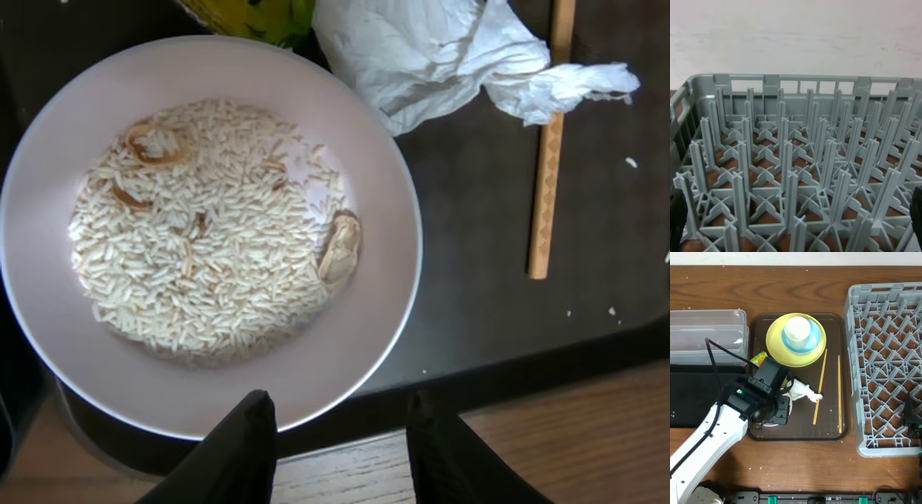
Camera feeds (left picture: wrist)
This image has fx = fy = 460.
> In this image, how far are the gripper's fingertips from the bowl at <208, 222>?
91 mm
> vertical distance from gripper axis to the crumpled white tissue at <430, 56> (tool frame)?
64 mm up
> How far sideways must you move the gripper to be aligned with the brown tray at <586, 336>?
116 mm right
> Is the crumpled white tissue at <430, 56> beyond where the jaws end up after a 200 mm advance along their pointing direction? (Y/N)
N
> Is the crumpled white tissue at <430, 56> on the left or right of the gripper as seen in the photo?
right
